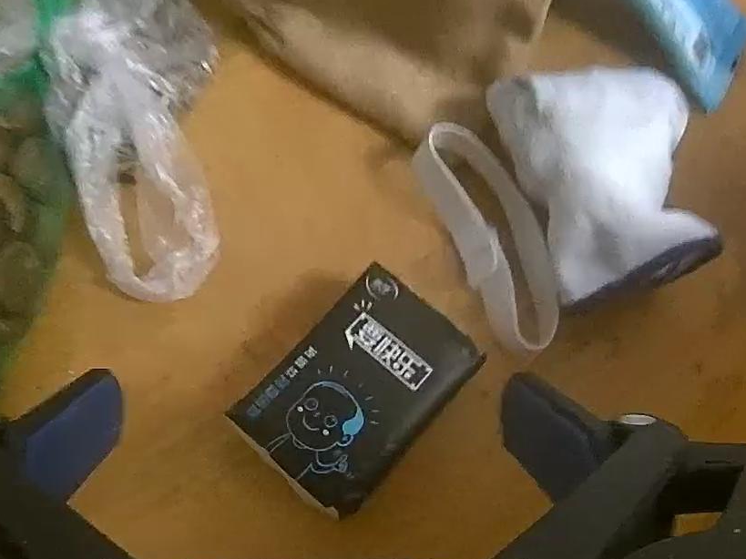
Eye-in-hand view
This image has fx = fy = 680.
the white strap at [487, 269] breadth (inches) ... 1.2
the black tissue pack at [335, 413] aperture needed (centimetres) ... 4.5
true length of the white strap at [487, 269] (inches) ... 3.4
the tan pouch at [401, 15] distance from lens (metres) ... 0.245
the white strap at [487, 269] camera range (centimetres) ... 23.2
